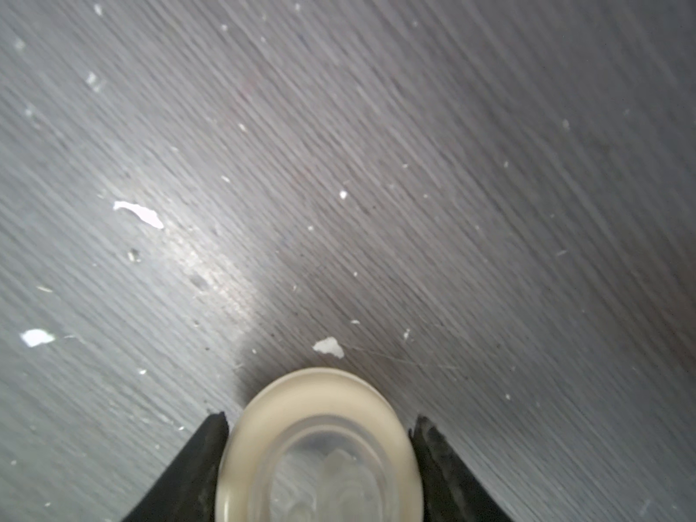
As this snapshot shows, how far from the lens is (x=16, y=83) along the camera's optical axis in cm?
7.9

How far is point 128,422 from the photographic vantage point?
0.104m

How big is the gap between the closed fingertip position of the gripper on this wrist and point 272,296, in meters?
0.045

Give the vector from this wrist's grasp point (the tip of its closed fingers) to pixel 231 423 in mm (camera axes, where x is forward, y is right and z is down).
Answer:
(11, -37, 5)

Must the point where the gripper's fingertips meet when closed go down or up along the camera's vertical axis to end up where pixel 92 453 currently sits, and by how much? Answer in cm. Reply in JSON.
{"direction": "down", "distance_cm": 1.8}

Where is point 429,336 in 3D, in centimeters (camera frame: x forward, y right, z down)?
(10.2, 2.8, 2.4)

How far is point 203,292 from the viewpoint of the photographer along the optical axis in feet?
0.311

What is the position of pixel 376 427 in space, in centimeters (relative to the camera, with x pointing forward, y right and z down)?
(8.3, 0.8, 4.4)

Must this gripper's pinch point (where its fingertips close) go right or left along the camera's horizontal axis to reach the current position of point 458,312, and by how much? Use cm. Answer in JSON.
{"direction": "right", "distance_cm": 4.3}

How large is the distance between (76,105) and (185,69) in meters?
0.034

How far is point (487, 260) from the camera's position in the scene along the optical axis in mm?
98

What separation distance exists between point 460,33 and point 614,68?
0.146 feet

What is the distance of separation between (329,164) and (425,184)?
0.030m

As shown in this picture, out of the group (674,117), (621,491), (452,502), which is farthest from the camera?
(621,491)

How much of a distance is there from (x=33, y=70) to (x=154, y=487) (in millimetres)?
111

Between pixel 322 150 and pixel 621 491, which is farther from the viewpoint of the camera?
pixel 621 491

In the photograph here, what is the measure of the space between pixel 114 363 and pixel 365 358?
90 mm

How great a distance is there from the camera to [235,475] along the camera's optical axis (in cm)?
7.4

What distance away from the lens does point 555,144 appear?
0.091 meters

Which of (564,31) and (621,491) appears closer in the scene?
(564,31)

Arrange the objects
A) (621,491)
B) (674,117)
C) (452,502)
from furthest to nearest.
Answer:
(621,491)
(674,117)
(452,502)

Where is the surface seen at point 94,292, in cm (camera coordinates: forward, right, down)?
(9.3, -8.6, 1.0)

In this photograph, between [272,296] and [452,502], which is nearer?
[452,502]

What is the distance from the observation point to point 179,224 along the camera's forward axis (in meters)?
0.090

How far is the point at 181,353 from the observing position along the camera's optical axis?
9.9 cm

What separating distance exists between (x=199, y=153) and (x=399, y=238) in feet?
0.218

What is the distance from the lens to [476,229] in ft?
0.313
